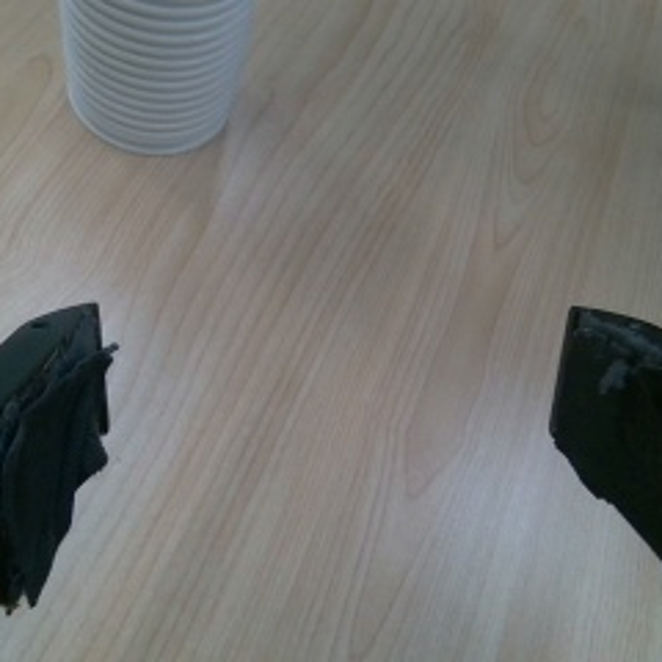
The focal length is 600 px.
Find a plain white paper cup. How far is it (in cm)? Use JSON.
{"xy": [155, 51], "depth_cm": 20.9}
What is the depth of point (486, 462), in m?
0.234
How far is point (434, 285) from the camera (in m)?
0.262
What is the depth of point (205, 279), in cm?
23.9
